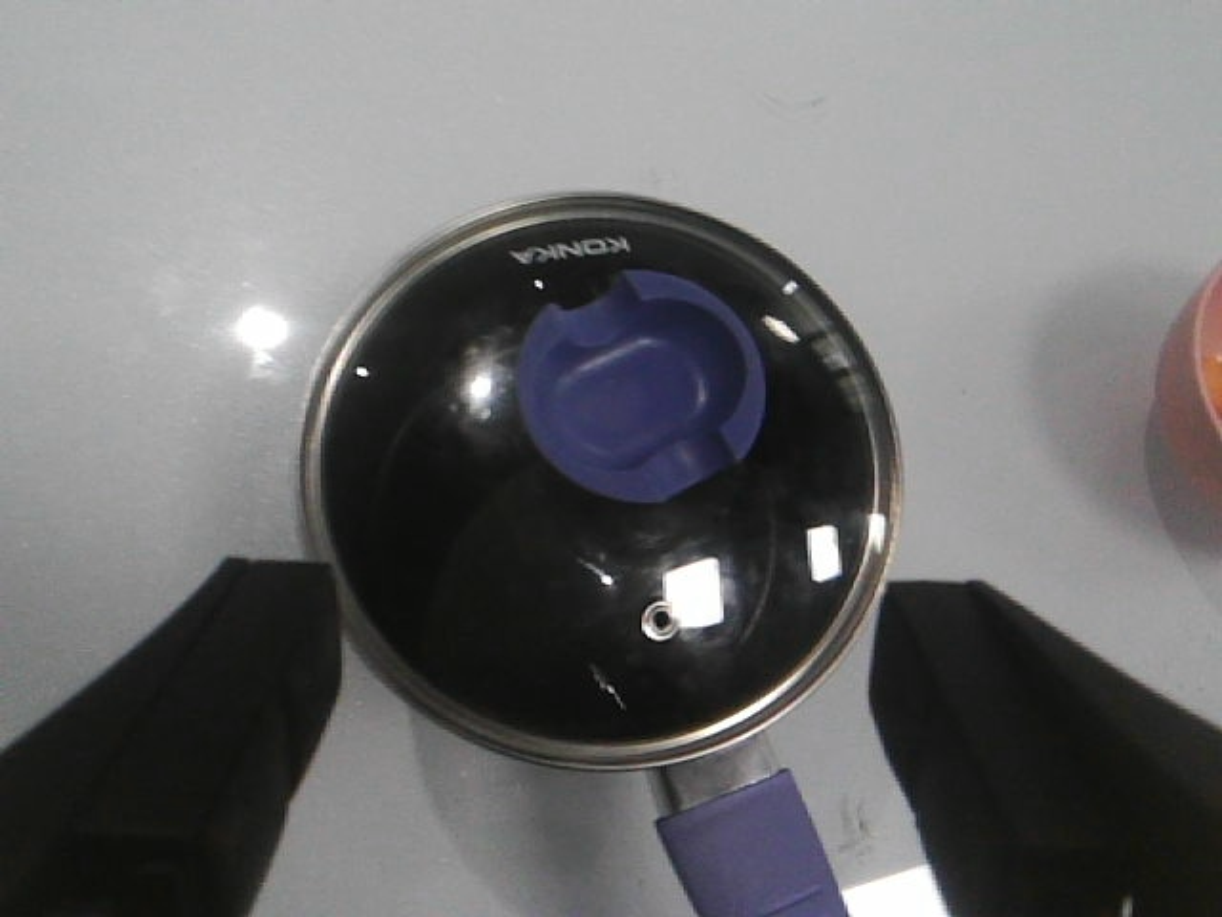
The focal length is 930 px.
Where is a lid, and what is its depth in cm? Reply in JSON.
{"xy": [600, 467], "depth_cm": 21.6}
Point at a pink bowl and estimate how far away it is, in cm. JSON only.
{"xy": [1190, 419], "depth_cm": 34.2}
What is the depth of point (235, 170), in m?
0.387
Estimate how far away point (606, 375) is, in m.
0.226
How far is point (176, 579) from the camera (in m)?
0.326
